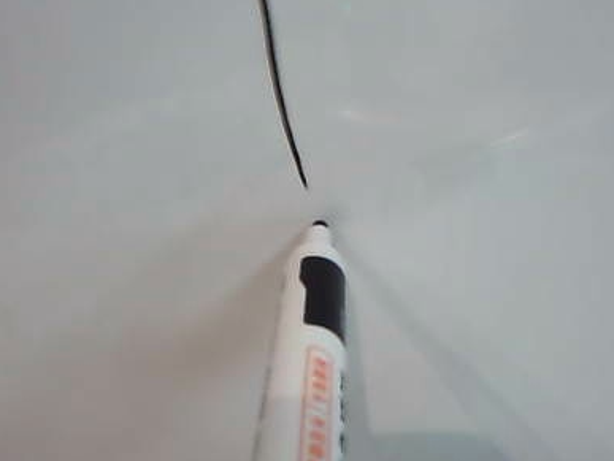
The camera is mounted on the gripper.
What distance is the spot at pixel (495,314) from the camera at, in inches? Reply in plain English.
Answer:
From the viewpoint of this photo, the spot at pixel (495,314) is 7 inches away.
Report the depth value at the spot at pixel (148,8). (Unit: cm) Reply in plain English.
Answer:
The distance between the lens and the spot at pixel (148,8) is 19 centimetres.
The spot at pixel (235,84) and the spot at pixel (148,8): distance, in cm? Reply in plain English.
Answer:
The direct distance between the spot at pixel (235,84) and the spot at pixel (148,8) works out to 3 centimetres.
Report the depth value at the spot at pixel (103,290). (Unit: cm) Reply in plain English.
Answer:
The camera is separated from the spot at pixel (103,290) by 26 centimetres.
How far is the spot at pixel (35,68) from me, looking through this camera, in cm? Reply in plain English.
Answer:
From the lens, the spot at pixel (35,68) is about 22 centimetres away.
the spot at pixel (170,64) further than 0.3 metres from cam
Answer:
No
